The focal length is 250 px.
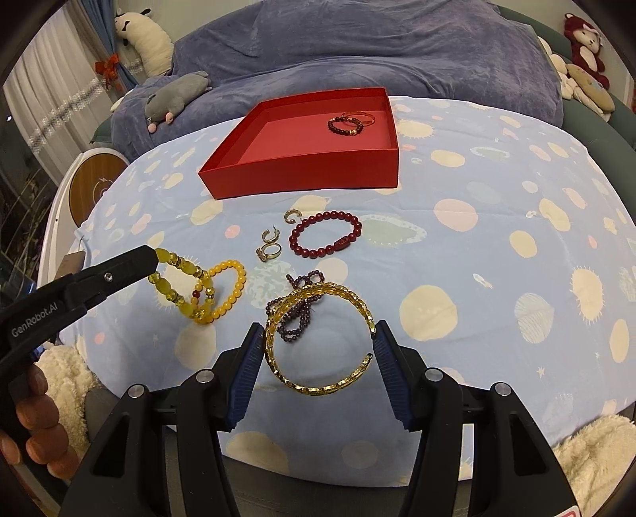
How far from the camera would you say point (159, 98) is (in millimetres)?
811

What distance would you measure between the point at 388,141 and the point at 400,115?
104 millimetres

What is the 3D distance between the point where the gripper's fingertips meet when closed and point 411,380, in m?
0.062

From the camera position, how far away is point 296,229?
9.63 inches

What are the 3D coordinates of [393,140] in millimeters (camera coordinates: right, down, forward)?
(86, -147, 247)

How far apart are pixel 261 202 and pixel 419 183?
0.610 feet

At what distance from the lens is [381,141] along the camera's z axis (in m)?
0.311

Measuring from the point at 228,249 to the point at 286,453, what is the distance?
8.00 inches

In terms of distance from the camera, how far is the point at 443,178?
0.822 feet

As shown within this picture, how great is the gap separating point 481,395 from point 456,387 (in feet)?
0.047

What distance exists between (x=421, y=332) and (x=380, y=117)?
0.360 m

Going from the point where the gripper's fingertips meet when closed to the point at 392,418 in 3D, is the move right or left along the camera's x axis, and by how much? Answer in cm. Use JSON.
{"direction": "right", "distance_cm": 4.8}

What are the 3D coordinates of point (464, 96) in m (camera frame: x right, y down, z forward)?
(0.535, -0.630, 0.625)

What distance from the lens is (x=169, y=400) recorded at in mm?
66

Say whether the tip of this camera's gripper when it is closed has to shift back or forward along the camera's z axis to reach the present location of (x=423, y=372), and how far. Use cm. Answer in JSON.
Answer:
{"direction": "back", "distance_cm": 5.3}

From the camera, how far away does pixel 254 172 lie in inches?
10.28

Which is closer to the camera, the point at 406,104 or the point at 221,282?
the point at 221,282

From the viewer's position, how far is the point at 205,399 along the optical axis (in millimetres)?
65

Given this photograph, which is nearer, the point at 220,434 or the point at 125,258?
the point at 125,258

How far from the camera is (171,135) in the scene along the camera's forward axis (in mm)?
897

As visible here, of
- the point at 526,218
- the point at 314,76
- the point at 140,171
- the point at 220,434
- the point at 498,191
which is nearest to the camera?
the point at 220,434

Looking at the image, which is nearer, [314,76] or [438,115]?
[438,115]

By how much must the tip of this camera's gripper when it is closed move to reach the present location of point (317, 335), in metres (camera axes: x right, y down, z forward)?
(-0.002, 0.015, 0.055)

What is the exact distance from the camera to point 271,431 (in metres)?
0.148

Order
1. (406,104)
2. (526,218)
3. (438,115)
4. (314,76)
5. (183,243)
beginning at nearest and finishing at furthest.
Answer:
(526,218) → (183,243) → (438,115) → (406,104) → (314,76)

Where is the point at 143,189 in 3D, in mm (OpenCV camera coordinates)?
(-376, -169, 410)

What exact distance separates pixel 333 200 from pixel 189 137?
0.515 metres
